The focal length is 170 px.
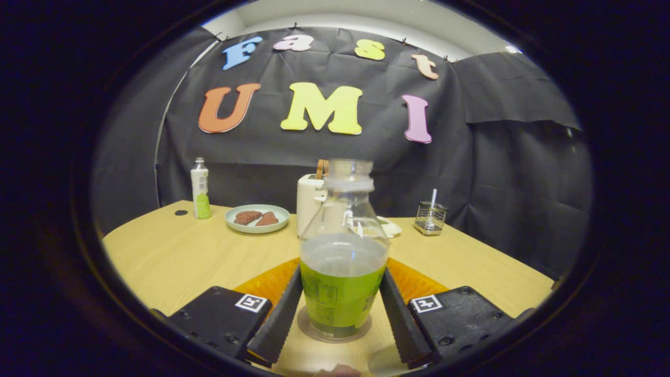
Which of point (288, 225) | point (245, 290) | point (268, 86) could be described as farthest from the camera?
point (268, 86)

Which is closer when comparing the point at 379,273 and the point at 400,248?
the point at 379,273

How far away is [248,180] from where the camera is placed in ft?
1.989

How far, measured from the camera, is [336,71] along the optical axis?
0.610 meters

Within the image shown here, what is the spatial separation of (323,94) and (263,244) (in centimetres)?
69.6

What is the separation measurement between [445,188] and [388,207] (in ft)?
1.132

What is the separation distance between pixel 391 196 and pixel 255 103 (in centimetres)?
76.4

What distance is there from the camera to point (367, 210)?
111mm

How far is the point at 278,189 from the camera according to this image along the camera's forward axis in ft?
2.075

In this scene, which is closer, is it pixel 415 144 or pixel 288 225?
pixel 288 225

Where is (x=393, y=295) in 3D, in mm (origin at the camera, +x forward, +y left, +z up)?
(83, -34, -76)

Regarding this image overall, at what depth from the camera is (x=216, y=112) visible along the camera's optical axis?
531 millimetres

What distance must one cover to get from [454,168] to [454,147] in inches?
5.40

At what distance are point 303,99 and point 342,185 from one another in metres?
0.696

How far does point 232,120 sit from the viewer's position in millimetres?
556

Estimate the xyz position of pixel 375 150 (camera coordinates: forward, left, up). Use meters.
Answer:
(0.674, -0.146, 0.197)

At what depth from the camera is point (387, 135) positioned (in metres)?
0.674

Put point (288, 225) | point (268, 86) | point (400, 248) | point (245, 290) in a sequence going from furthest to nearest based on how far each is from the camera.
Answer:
point (268, 86) → point (288, 225) → point (400, 248) → point (245, 290)

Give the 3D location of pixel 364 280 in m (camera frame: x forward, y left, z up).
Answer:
(0.095, -0.016, -0.067)

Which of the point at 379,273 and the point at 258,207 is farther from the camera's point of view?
the point at 258,207

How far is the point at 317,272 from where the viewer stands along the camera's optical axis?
96 millimetres

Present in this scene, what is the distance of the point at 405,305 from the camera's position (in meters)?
0.068

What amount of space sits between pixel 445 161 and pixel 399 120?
1.125 feet
